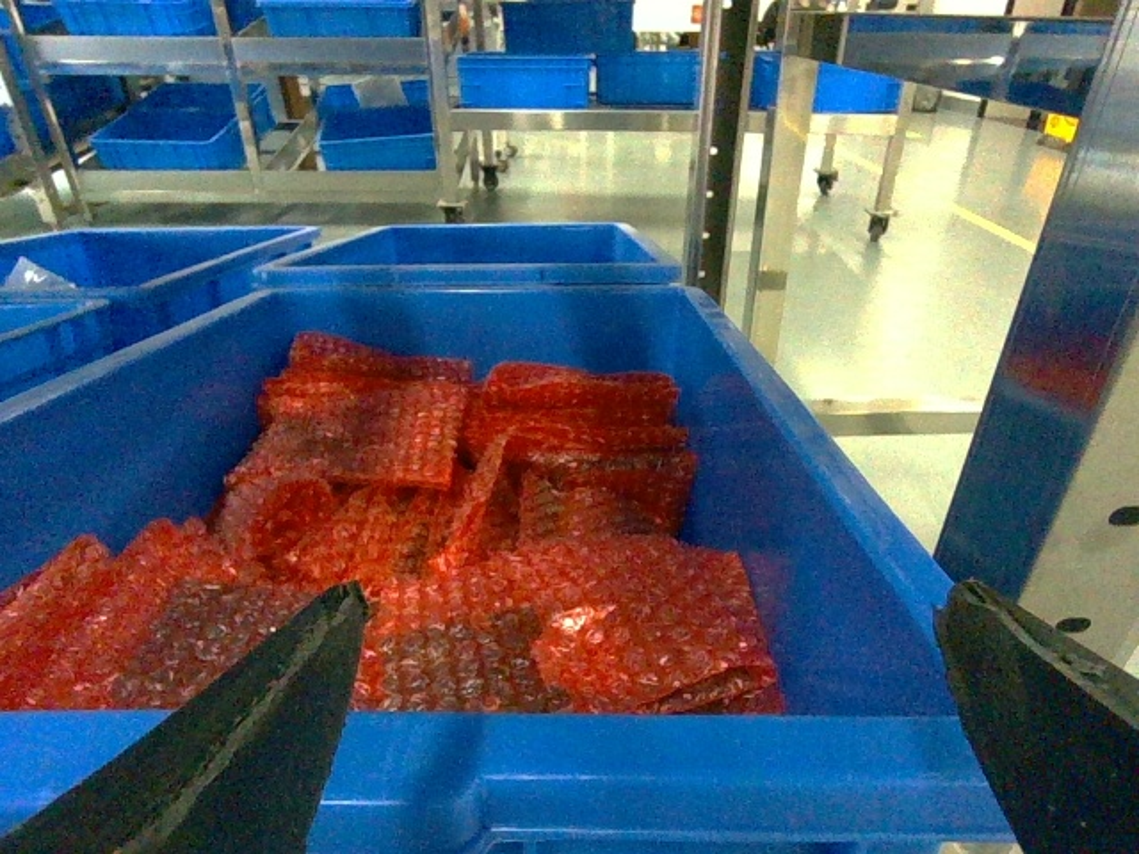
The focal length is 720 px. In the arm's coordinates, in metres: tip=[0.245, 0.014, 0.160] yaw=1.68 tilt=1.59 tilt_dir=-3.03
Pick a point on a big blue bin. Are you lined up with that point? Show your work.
Big blue bin: at (129, 440)
Spot straight below the gripper: (630, 815)
Error right in the image ≈ -0.246 m
Error up in the image ≈ 0.241 m
Image right, in the arm's axes = (cos(yaw), sin(yaw)) = (cos(1.68), sin(1.68)) = (-0.109, 0.994)
Image up, in the arm's axes = (-sin(yaw), cos(yaw)) = (-0.994, -0.109)
Move = error right · image right + error up · image up = -0.246 · (-0.109, 0.994) + 0.241 · (-0.994, -0.109) = (-0.213, -0.271) m
Goal = tip + move = (0.245, 0.014) + (-0.213, -0.271) = (0.032, -0.257) m
Length of the move = √((-0.213)² + (-0.271)²) = 0.345 m
Lined up (within 0.02 m)? 0.345 ≥ 0.02, so no
